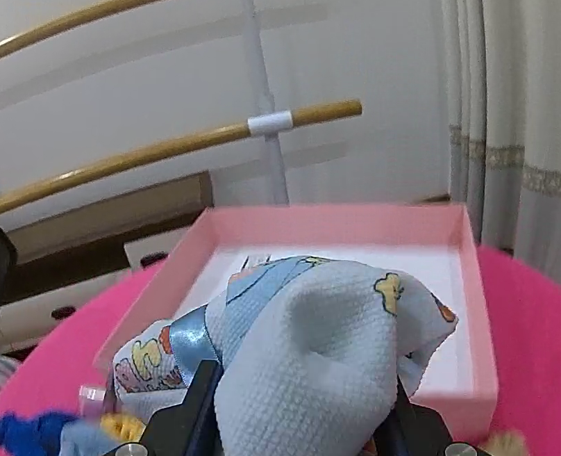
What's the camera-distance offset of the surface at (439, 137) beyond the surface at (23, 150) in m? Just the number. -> 0.37
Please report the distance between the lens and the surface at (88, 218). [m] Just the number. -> 1.47
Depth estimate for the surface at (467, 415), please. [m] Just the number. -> 0.23
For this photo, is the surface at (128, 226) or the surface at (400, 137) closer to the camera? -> surface at (128, 226)
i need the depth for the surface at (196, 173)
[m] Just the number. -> 1.63
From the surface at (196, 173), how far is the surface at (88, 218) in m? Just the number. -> 0.45
